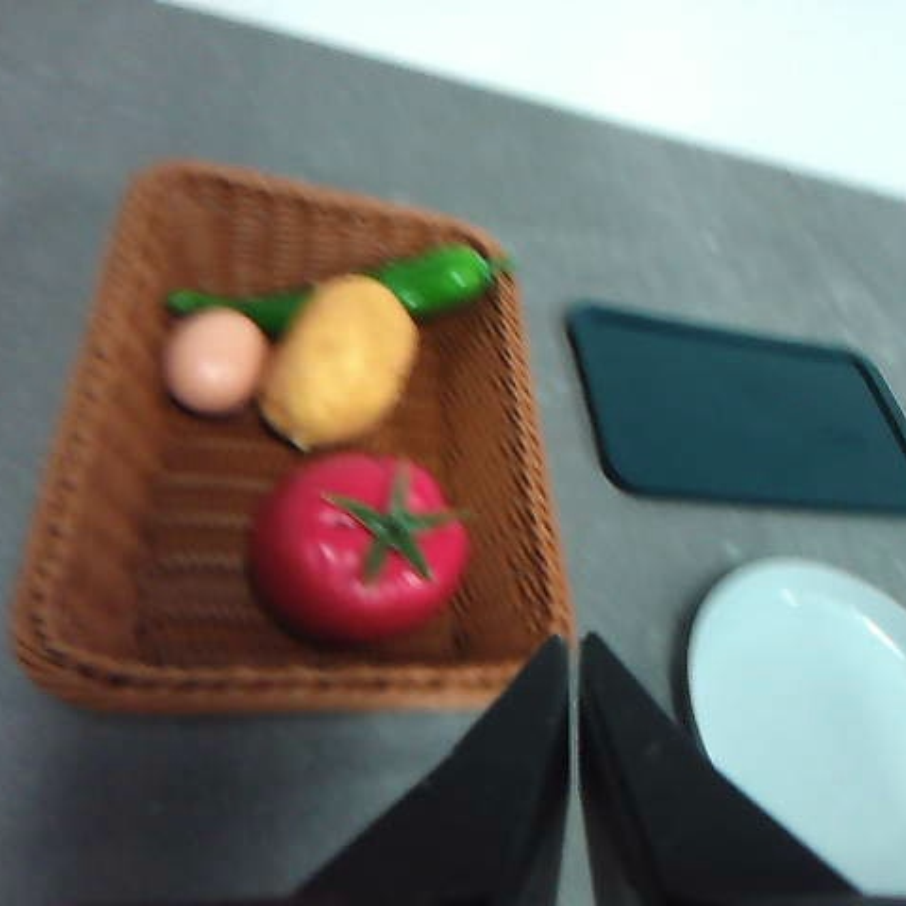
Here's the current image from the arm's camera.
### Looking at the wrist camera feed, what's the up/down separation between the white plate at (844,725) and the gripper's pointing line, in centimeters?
22.3cm down

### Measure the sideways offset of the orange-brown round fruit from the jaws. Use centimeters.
10.7cm left

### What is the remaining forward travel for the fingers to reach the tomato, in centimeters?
18.7cm

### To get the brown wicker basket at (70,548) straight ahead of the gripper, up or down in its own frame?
down

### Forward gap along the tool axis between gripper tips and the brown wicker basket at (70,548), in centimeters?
16.2cm

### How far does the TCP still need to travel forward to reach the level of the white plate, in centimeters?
27.1cm

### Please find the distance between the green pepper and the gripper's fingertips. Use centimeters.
36.3cm

